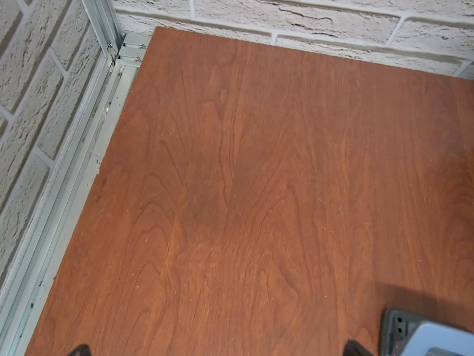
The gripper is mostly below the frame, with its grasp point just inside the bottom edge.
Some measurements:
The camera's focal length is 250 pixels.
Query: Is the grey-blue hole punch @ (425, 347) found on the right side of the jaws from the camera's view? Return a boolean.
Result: true
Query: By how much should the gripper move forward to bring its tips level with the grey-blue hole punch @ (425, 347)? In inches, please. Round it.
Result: The grey-blue hole punch @ (425, 347): 4 inches.
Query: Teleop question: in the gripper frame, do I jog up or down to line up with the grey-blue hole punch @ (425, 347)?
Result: Go down.
